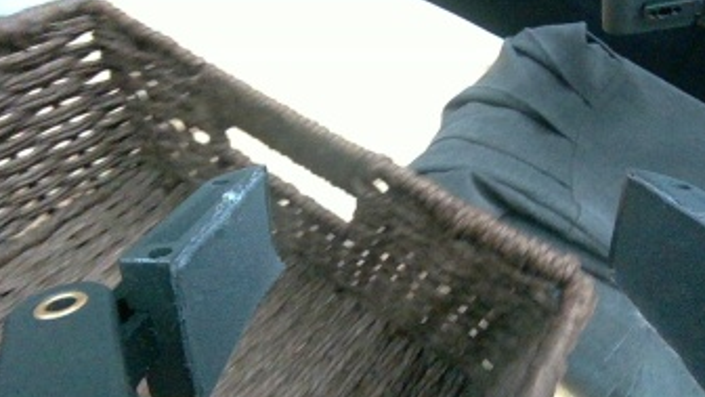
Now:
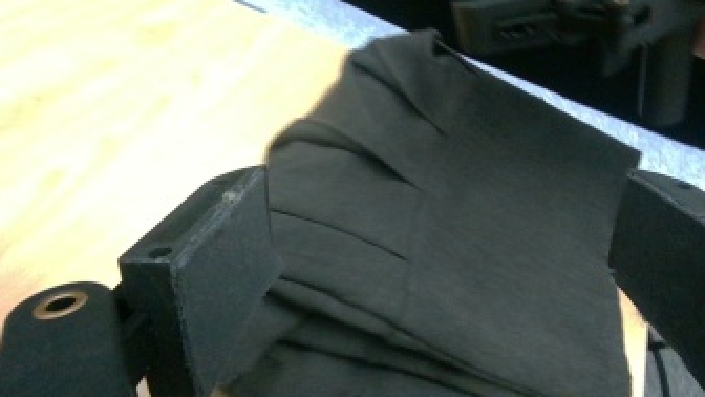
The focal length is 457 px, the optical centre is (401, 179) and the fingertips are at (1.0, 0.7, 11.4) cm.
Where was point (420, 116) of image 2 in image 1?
[571, 89]
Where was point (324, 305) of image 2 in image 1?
[523, 203]
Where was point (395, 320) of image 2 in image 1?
[572, 218]
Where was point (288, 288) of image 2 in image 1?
[500, 188]
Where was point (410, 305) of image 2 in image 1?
[581, 213]
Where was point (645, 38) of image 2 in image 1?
out of view
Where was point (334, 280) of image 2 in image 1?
[529, 187]
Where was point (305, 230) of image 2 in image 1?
[500, 157]
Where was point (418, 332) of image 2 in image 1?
[589, 231]
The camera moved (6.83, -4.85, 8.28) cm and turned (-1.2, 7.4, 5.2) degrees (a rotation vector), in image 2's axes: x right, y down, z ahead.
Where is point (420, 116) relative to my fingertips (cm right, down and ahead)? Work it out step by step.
Match in image 1: (571, 89)
Lens distortion: small
With the camera's turn undone = (571, 89) rotated by (1.2, -7.4, -5.2) degrees = (498, 71)
Parallax in x = 498 - 420 = 78 px
Pixels from centre = 498 - 401 = 97 px
Depth = (focal length * move right - pixels from centre * move ahead) / parallax = (457 * 6.83 - 97 * 8.28) / 78 = (3121.31 - 803.16) / 78 = 2318.15 / 78 = 29.7 cm
Right of the camera = (x - centre x) * depth / focal length = (420 - 401) * 29.7 / 457 = 1.2 cm
Down from the camera = (y - centre y) * depth / focal length = (116 - 179) * 29.7 / 457 = -4.1 cm
Offset = (right, down, depth) - fingertips = (1.2, -4.1, 29.7) - (1.0, 0.7, 11.4) = (0.2, -4.8, 18.3) cm
Between the fingers? no
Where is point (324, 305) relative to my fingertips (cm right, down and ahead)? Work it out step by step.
Match in image 1: (523, 203)
Lens distortion: small
With the camera's turn undone = (523, 203) rotated by (1.2, -7.4, -5.2) degrees = (463, 185)
Parallax in x = 463 - 324 = 139 px
Pixels from centre = 463 - 401 = 62 px
Depth = (focal length * move right - pixels from centre * move ahead) / parallax = (457 * 6.83 - 62 * 8.28) / 139 = (3121.31 - 513.36) / 139 = 2607.95 / 139 = 18.8 cm
Right of the camera = (x - centre x) * depth / focal length = (324 - 401) * 18.8 / 457 = -3.2 cm
Down from the camera = (y - centre y) * depth / focal length = (305 - 179) * 18.8 / 457 = 5.2 cm
Offset = (right, down, depth) - fingertips = (-3.2, 5.2, 18.8) - (1.0, 0.7, 11.4) = (-4.2, 4.5, 7.4) cm
Between the fingers? no
